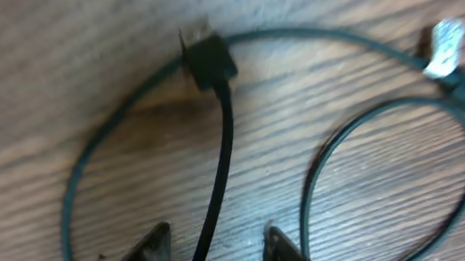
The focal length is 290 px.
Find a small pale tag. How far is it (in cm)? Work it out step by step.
Location: (448, 31)
Opposite edges: (438, 77), (451, 18)
Apparent size = sqrt((451 - 438)^2 + (77 - 18)^2) = 60 px
True size: about 2.2 cm
Depth = focal length * true size / apparent size = 290 * 2.2 / 60 = 10.6 cm
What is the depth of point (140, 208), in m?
0.134
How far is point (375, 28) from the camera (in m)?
0.117
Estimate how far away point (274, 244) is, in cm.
7.8
